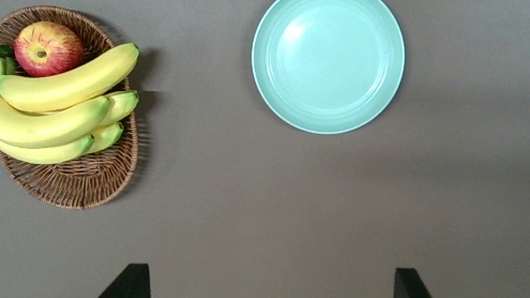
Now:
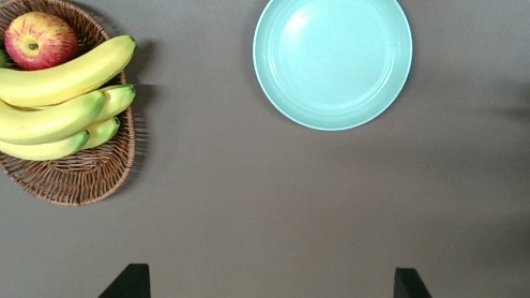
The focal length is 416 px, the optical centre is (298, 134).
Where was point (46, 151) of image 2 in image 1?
[52, 155]
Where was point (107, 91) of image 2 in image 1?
[112, 97]
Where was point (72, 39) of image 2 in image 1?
[78, 47]
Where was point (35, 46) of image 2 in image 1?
[44, 54]
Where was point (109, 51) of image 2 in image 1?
[114, 59]
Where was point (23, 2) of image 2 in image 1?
[32, 12]
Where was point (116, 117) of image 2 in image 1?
[119, 122]
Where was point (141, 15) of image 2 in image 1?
[145, 24]
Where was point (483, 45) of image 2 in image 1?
[473, 51]
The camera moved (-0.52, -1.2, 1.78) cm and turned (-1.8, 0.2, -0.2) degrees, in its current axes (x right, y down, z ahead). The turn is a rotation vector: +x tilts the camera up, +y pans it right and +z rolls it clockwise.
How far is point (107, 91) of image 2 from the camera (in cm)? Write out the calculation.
In image 1: (112, 97)
Lens distortion: small
Without the rotation = (112, 97) rotated by (1.8, -0.2, 0.2) degrees = (110, 83)
Shift in y = 83 - 91 = -8 px, too small to triangulate
Depth by eye ~ 49.8 cm
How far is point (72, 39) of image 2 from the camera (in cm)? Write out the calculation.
In image 1: (78, 47)
Lens distortion: small
Without the rotation = (78, 47) rotated by (1.8, -0.2, 0.2) degrees = (75, 32)
Shift in y = 32 - 39 = -7 px, too small to triangulate
Depth by eye ~ 50.2 cm
